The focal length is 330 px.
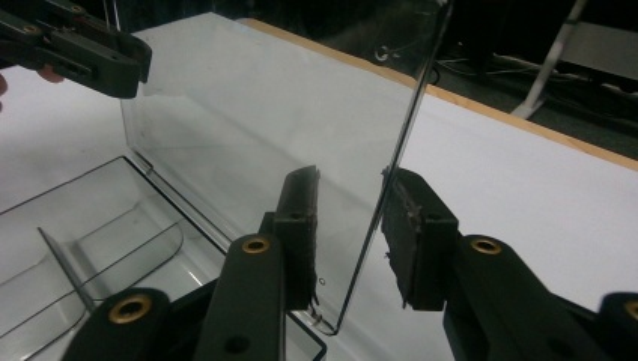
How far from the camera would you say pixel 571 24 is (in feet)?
4.076

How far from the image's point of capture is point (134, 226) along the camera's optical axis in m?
0.229

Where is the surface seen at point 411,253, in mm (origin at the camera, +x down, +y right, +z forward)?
(17, 22, 76)

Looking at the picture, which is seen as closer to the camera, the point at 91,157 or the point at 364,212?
the point at 364,212

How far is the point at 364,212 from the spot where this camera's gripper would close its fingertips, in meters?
0.025

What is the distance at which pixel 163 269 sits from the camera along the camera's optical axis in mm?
203

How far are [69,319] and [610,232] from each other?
1.140 feet

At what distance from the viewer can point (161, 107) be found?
0.182 m

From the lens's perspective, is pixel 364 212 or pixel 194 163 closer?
pixel 364 212

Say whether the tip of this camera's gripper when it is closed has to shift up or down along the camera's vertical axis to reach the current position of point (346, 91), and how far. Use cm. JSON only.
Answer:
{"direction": "up", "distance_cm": 2.9}

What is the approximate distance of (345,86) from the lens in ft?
0.275

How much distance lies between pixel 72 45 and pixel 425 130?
0.905 ft

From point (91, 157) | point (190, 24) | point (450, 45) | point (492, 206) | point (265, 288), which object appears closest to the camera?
point (265, 288)

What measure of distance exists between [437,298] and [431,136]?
25.6 cm

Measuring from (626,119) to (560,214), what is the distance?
178.3 centimetres

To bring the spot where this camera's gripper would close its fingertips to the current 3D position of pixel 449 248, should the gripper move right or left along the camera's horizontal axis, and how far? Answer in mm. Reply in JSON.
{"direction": "right", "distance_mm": 21}

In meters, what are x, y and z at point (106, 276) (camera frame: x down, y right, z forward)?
(0.055, -0.121, 0.185)

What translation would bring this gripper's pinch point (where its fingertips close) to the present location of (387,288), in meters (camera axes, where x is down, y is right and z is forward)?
(0.059, 0.033, 0.085)

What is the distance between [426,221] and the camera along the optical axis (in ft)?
0.236

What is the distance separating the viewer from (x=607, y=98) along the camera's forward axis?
1625 mm

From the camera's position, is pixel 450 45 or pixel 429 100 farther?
pixel 450 45

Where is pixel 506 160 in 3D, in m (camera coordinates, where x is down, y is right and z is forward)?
(-0.017, 0.165, 0.285)

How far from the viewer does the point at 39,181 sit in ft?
0.859

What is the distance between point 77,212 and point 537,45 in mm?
1994

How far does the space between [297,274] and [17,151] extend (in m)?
0.343

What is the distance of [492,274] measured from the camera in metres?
0.062

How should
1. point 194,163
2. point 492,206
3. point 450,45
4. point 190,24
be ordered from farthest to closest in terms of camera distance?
point 450,45
point 492,206
point 194,163
point 190,24
